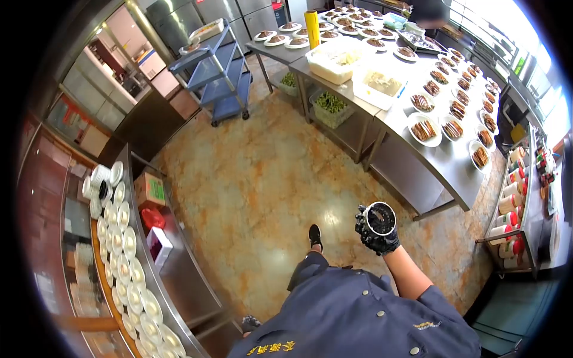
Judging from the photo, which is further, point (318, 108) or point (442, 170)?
point (318, 108)

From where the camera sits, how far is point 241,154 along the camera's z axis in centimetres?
195.8

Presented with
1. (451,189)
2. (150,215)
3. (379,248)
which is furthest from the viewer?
(150,215)

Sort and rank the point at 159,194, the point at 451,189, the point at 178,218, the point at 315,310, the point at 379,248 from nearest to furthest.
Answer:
the point at 315,310 < the point at 379,248 < the point at 451,189 < the point at 159,194 < the point at 178,218

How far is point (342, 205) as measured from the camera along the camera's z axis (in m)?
1.585

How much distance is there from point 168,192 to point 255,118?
4.875 feet

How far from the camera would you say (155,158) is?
7.095 ft

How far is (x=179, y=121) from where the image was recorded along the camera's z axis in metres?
2.210

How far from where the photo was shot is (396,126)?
2.898ft

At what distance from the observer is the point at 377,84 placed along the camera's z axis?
3.314 feet

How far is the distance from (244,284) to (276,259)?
0.389 m

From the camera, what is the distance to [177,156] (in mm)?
2229

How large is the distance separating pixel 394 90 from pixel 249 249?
1.752 meters

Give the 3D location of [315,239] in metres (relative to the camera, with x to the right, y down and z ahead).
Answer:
(0.144, 0.484, 1.464)

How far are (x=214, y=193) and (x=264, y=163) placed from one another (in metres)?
0.634

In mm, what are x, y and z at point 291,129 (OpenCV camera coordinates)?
(-75, -572, 1953)

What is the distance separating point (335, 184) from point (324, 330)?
1.483 m

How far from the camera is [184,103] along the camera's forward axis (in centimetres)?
240.0

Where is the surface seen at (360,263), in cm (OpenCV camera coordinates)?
(52.5, 69.7, 138.3)

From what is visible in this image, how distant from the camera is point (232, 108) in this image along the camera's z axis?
1853 mm

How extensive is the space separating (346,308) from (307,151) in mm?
1642

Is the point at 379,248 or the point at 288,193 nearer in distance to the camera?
the point at 379,248

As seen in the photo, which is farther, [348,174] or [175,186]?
[175,186]
